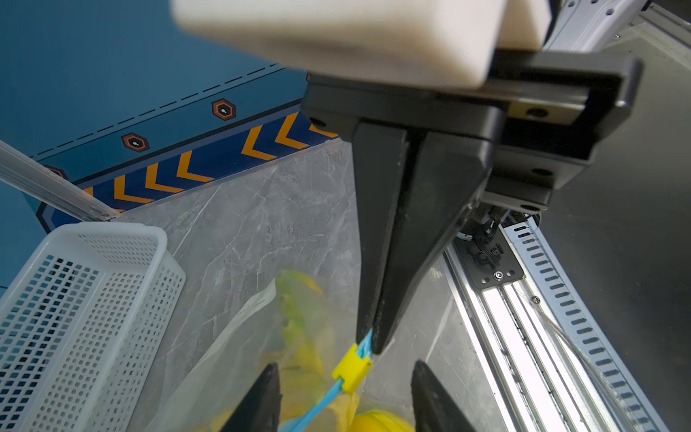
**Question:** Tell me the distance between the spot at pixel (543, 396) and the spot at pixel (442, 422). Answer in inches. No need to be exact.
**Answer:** roughly 14 in

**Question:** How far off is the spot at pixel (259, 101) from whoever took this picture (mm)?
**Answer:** It's roughly 549 mm from the lens.

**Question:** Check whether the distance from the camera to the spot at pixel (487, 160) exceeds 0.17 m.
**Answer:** nope

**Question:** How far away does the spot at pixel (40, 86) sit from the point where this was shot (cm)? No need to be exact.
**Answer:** Close to 45 cm.

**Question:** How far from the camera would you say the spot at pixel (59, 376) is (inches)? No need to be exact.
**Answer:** 18 in or so.

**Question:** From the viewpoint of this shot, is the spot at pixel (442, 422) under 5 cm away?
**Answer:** nope

